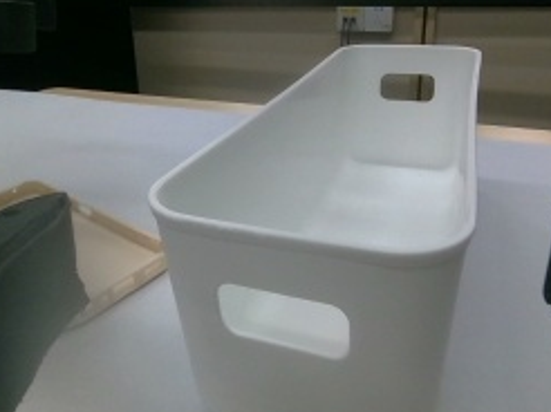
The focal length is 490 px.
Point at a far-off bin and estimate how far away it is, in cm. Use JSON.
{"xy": [314, 216], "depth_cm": 32.6}
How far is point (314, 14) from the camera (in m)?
1.534
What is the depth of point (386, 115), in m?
0.385
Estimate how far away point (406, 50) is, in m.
0.366
